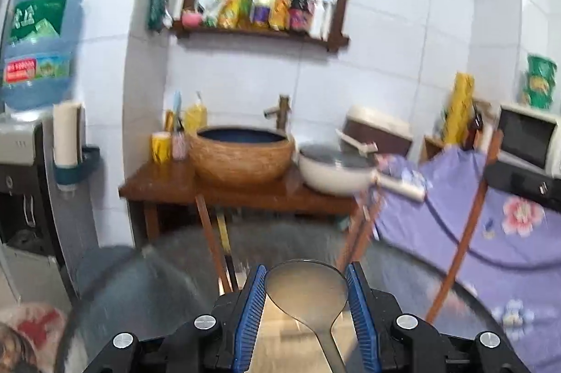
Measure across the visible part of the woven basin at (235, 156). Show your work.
Real size ≈ 34.8 cm
Edges: (190, 151), (291, 161)
Size in pixels = √((291 − 190)² + (161 − 151)²) = 101 px
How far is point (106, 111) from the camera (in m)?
0.719
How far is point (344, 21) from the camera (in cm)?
108.5
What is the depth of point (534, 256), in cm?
61.9
